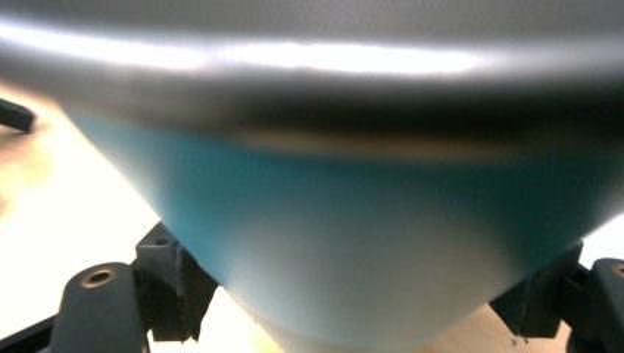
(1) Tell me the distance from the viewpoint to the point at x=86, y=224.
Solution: 8.7 in
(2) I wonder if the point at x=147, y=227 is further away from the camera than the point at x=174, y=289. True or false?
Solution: true
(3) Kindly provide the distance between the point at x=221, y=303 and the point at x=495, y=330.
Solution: 5.9 in
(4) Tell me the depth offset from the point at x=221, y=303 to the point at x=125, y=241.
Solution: 1.1 in
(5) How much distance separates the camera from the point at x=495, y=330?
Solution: 6.6 in
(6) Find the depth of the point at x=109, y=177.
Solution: 9.9 in
